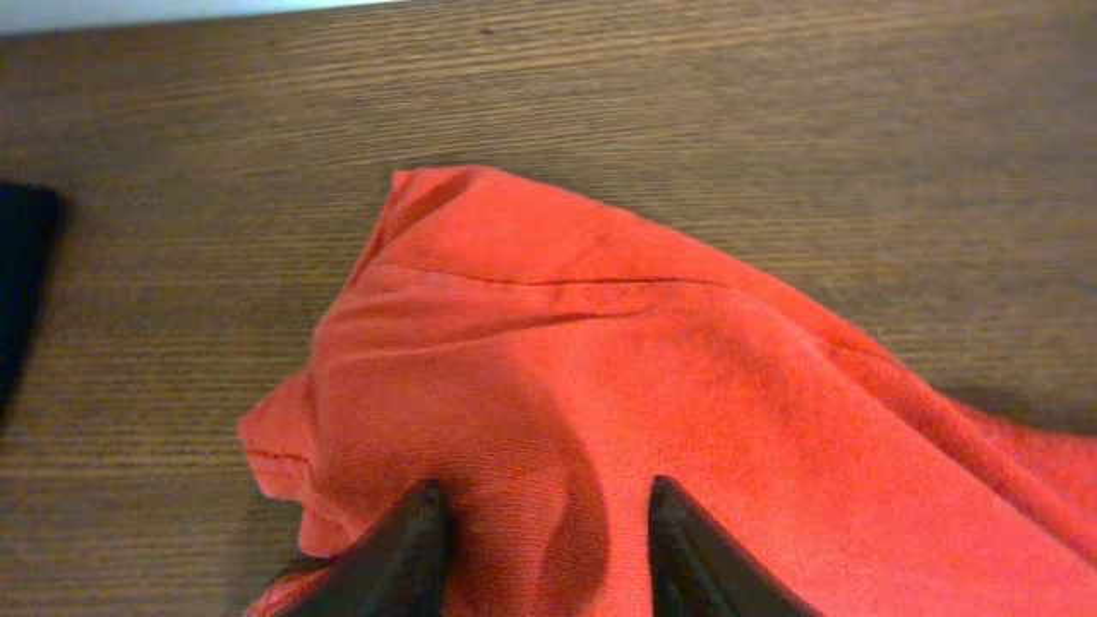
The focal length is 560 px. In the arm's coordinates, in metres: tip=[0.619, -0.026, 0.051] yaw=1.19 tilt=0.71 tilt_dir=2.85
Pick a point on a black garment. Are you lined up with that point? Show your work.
Black garment: at (28, 204)
Going straight down, the gripper lands at: (549, 500)
Gap right in the picture ≈ -0.165 m
Gap up in the picture ≈ 0.081 m
Picture right, in the arm's axes = (cos(yaw), sin(yaw)) = (cos(1.19), sin(1.19)) = (0.372, 0.928)
Picture up, in the arm's axes = (-sin(yaw), cos(yaw)) = (-0.928, 0.372)
Move = gap right × picture right + gap up × picture up = -0.165 × (0.372, 0.928) + 0.081 × (-0.928, 0.372) = (-0.137, -0.123) m
Goal = tip + move = (0.619, -0.026) + (-0.137, -0.123) = (0.482, -0.149) m
Distance to move = √((-0.137)² + (-0.123)²) = 0.184 m
Lined up (within 0.02 m)? 0.184 ≥ 0.02, so no
